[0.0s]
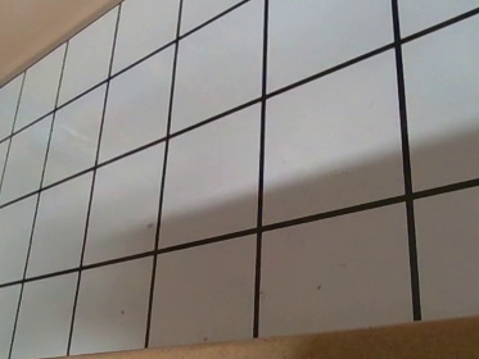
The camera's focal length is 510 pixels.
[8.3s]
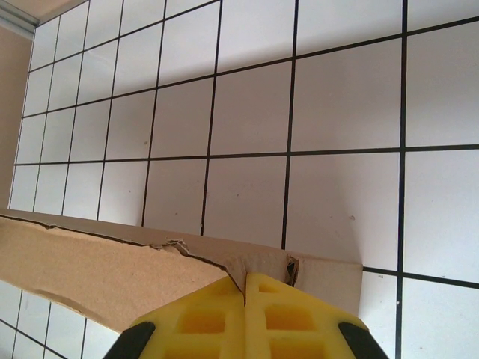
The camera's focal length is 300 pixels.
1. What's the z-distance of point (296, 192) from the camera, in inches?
11.2 inches.
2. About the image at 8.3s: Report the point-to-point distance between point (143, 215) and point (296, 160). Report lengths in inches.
8.6 inches.
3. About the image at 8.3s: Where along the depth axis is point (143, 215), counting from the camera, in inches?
15.4 inches.
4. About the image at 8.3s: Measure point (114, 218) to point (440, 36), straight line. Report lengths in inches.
16.5 inches.
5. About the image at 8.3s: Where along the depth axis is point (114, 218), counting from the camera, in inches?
16.5 inches.
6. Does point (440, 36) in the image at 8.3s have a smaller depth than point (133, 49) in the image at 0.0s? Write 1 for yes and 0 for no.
1
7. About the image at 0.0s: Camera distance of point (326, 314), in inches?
10.8 inches.
